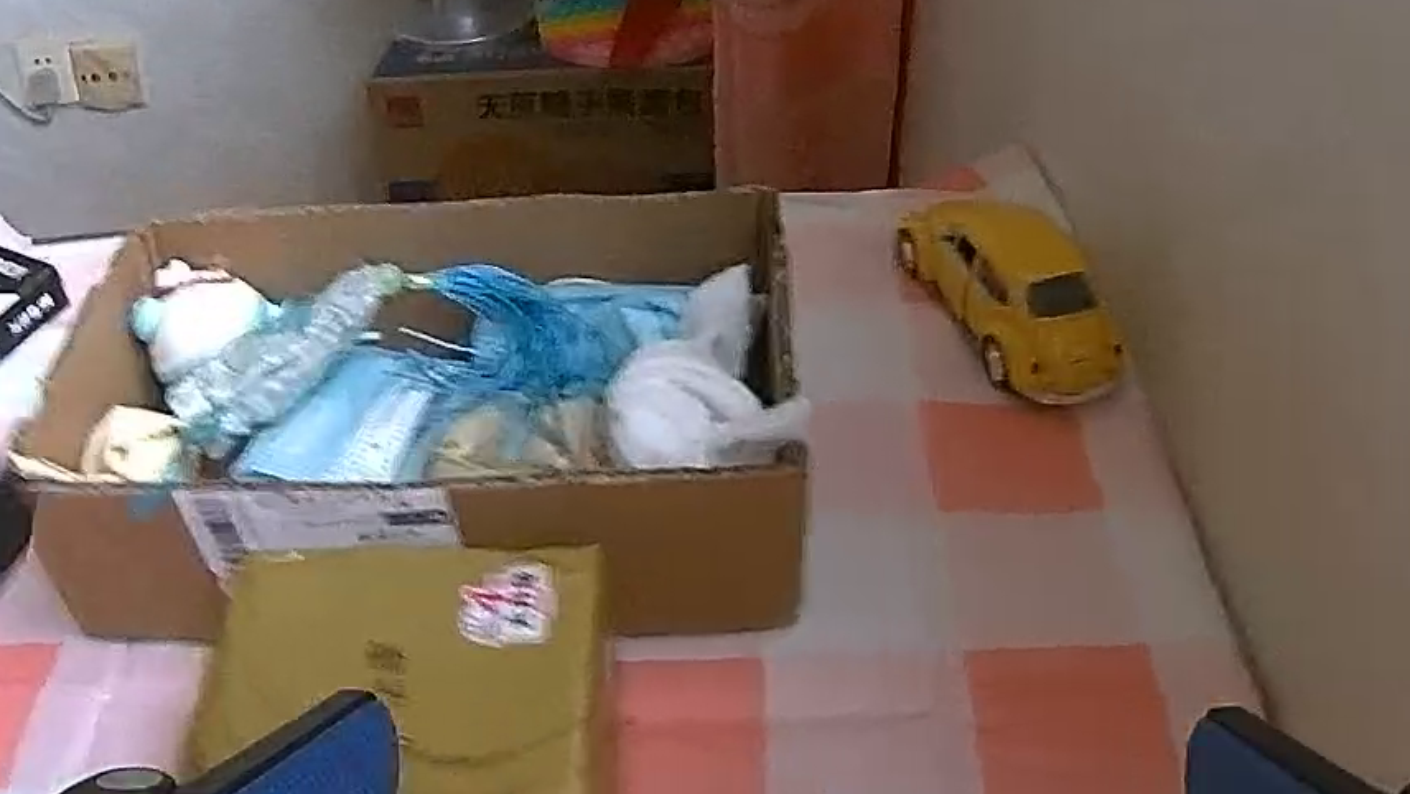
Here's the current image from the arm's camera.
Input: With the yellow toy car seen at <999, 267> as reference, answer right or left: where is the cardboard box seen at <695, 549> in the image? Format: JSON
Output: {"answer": "left"}
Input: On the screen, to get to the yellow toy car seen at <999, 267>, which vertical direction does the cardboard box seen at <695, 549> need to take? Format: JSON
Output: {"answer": "up"}
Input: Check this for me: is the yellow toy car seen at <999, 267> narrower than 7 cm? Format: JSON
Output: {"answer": true}
